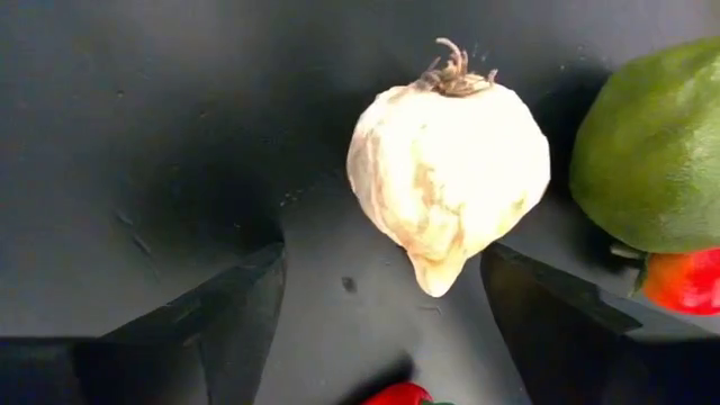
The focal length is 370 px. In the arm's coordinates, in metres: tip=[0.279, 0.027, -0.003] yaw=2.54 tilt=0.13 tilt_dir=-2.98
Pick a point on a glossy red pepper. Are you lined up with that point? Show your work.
Glossy red pepper: at (681, 282)
Where the gripper would land: (389, 253)
Error right in the image ≈ 0.079 m
Error up in the image ≈ -0.003 m
Image right, in the arm's axes = (cos(yaw), sin(yaw)) = (cos(2.54), sin(2.54)) = (-0.824, 0.566)
Image up, in the arm's axes = (-sin(yaw), cos(yaw)) = (-0.566, -0.824)
Move = error right × image right + error up × image up = 0.079 × (-0.824, 0.566) + (-0.003) × (-0.566, -0.824) = (-0.063, 0.047) m
New position = tip + move = (0.279, 0.027) + (-0.063, 0.047) = (0.216, 0.074) m
Length of the move = √((-0.063)² + 0.047²) = 0.079 m
Lined up (within 0.02 m)? 0.079 ≥ 0.02, so no
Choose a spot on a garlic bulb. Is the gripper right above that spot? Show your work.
Garlic bulb: at (448, 153)
Where the gripper would land: (389, 253)
Error right in the image ≈ 0.004 m
Error up in the image ≈ 0.037 m
Image right, in the arm's axes = (cos(yaw), sin(yaw)) = (cos(2.54), sin(2.54)) = (-0.824, 0.566)
Image up, in the arm's axes = (-sin(yaw), cos(yaw)) = (-0.566, -0.824)
Move = error right × image right + error up × image up = 0.004 × (-0.824, 0.566) + 0.037 × (-0.566, -0.824) = (-0.024, -0.028) m
New position = tip + move = (0.279, 0.027) + (-0.024, -0.028) = (0.255, -0.001) m
Length of the move = √((-0.024)² + (-0.028)²) = 0.037 m
Lined up (within 0.02 m)? 0.037 ≥ 0.02, so no
